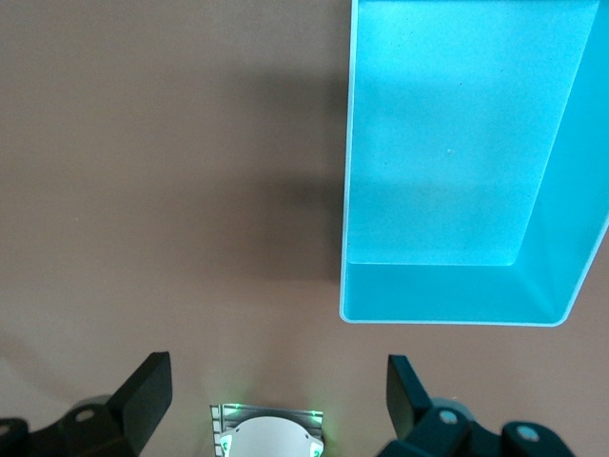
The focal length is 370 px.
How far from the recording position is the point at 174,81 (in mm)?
383

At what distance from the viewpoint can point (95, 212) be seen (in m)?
0.46

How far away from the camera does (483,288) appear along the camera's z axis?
43.7cm

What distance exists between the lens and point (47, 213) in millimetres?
462

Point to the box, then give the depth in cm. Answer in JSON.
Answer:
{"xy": [438, 296], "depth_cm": 42.4}

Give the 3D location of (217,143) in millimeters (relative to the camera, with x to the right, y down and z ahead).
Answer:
(-100, -97, 412)

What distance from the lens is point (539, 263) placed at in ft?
1.39

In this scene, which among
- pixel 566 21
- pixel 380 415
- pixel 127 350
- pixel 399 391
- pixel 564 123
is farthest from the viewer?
pixel 380 415

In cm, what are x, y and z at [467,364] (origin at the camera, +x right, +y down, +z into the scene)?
(24.7, 20.6, 56.2)

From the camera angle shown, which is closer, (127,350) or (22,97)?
(22,97)

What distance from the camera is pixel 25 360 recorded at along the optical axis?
1.940 feet

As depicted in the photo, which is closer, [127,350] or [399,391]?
[399,391]

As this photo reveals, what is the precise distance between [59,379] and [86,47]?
1.749 ft

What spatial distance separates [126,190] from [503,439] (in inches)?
17.78

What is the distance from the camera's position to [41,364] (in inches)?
23.38

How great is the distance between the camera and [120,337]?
55.9 cm

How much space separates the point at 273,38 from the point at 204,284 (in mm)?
320

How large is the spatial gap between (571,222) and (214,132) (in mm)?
389
